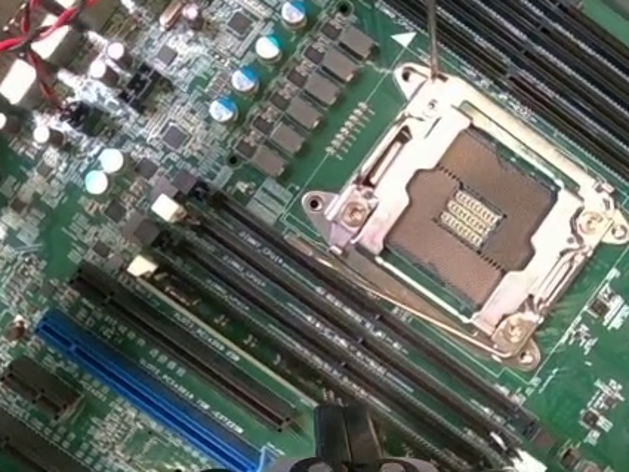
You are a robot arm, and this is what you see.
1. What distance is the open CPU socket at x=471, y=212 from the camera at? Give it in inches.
8.3
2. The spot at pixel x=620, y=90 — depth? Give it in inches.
8.1
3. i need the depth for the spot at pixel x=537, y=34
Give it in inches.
7.9
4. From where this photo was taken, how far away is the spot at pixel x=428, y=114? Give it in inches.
7.9
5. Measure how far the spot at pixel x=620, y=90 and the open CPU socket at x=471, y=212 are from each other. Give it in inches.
2.7
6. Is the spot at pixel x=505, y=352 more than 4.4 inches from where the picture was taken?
Yes.
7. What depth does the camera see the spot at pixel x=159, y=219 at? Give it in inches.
7.9
